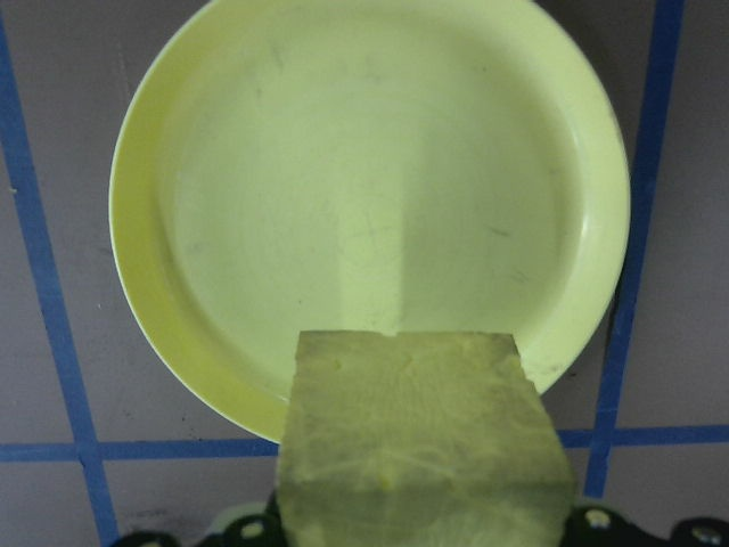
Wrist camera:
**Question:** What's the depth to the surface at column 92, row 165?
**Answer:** approximately 19.6 cm

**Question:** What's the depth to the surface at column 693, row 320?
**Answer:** approximately 22.4 cm

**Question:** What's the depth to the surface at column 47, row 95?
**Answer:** approximately 18.7 cm

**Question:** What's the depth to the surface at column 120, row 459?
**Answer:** approximately 24.2 cm

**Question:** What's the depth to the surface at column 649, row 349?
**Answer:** approximately 22.8 cm

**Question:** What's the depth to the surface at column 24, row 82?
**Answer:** approximately 18.6 cm

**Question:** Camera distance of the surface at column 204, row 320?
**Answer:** approximately 21.4 cm

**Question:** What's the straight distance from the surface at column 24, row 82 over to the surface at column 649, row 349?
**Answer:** approximately 26.7 cm

